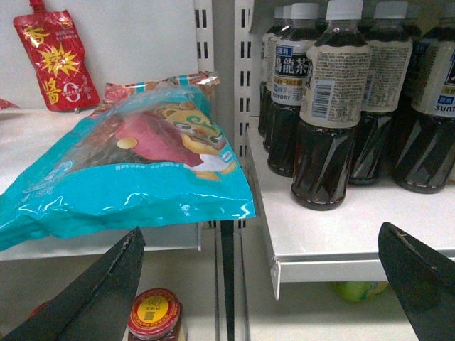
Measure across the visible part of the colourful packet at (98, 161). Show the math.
Physical size ≈ 20.0 cm
Opposite edges: (24, 171), (229, 144)
Size in the image = √((229 - 24)² + (171 - 144)²) = 207 px
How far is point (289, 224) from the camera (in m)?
0.308
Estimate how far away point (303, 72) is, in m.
0.326
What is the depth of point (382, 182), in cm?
38.0
